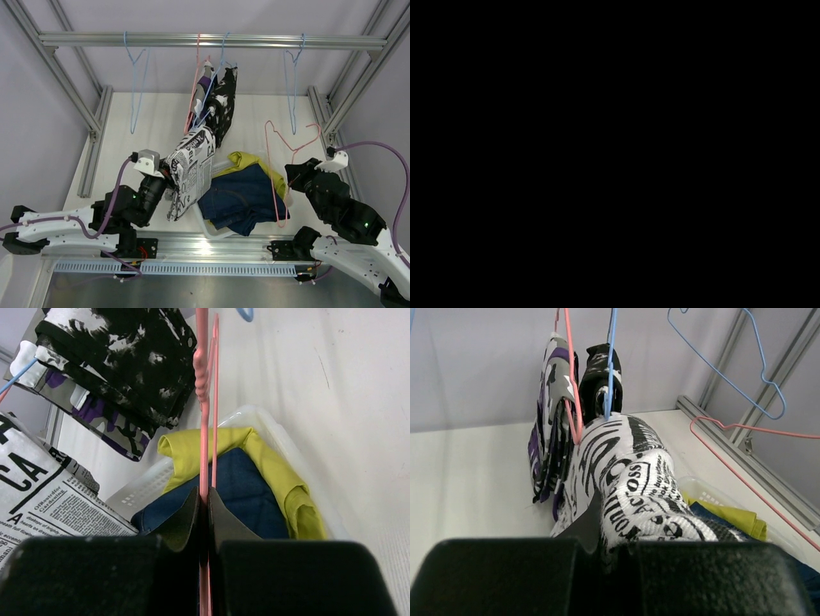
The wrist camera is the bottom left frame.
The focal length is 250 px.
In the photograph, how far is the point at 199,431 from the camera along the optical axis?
0.359 m

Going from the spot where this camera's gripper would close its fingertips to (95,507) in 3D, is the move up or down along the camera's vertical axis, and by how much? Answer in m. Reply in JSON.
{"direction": "down", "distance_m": 0.044}

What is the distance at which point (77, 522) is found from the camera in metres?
0.332

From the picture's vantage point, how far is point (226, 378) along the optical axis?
1.774 feet

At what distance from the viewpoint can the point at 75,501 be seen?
32.4 cm

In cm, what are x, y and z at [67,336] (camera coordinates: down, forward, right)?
(-15.8, 30.9, -17.6)

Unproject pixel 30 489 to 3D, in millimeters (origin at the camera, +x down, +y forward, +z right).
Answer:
(29, 282, -203)

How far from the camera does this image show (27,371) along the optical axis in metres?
0.325

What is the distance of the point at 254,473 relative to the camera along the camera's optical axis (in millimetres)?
332

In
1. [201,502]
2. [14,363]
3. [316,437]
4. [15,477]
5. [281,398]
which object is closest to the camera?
[201,502]

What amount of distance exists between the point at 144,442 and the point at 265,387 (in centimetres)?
25.7

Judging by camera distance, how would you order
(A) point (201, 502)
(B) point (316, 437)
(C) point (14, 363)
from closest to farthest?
(A) point (201, 502)
(C) point (14, 363)
(B) point (316, 437)

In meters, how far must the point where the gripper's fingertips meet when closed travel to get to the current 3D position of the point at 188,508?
0.041

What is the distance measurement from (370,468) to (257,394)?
237 mm

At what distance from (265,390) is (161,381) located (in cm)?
19.7

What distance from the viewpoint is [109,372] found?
1.188 feet

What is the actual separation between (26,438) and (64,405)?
10.1cm

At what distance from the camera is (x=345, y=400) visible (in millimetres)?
401

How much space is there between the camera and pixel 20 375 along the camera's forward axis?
318 millimetres

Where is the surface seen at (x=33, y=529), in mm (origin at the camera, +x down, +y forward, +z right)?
(79, 298, -211)

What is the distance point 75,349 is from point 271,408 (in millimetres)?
326

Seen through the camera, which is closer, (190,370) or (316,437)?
(316,437)

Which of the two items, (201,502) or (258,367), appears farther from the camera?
(258,367)

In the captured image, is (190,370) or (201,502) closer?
(201,502)

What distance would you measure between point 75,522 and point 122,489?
10.6 cm

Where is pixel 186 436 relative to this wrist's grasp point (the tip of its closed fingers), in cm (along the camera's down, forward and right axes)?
(-5.4, 19.4, -2.8)

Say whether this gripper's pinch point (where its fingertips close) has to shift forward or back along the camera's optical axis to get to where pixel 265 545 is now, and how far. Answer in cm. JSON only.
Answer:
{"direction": "back", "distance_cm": 11.5}
